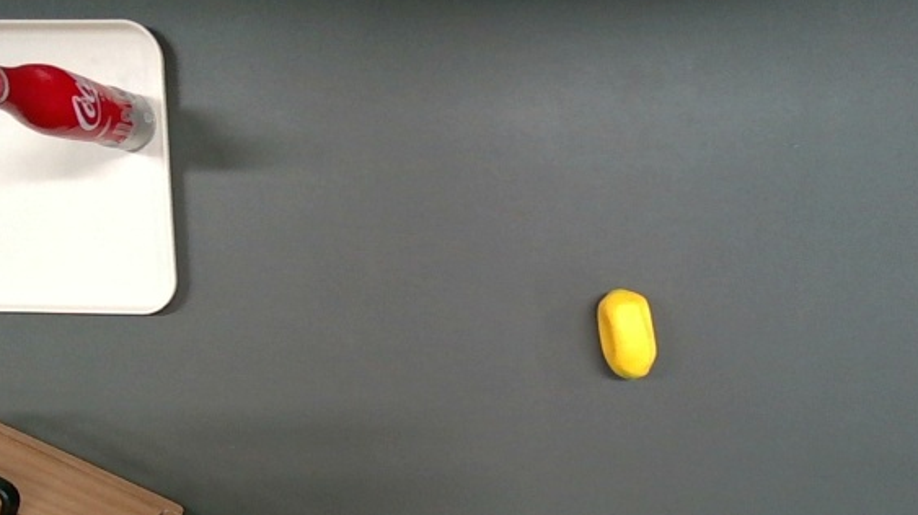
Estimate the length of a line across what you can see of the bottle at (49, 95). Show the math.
True span ≈ 4.8 cm
Edges: (38, 131), (59, 69)
Apparent span = √((59 - 38)² + (131 - 69)²) = 65 px
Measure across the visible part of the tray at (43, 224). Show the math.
True span ≈ 26.9 cm
Edges: (48, 22), (48, 312)
Apparent span = 312 - 22 = 290 px
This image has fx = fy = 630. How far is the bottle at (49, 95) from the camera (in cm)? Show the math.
Depth = focal length · true span / apparent span = 630 · 4.8 / 65 = 46.5 cm
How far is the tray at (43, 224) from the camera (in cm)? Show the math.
Depth = focal length · true span / apparent span = 630 · 26.9 / 290 = 58.4 cm
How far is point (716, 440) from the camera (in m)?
0.61
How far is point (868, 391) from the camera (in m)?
0.60
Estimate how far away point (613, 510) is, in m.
0.63
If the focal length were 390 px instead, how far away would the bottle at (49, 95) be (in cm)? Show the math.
Depth = focal length · true span / apparent span = 390 · 4.8 / 65 = 28.8 cm
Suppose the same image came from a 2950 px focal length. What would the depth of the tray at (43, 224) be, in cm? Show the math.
Depth = focal length · true span / apparent span = 2950 · 26.9 / 290 = 273.6 cm
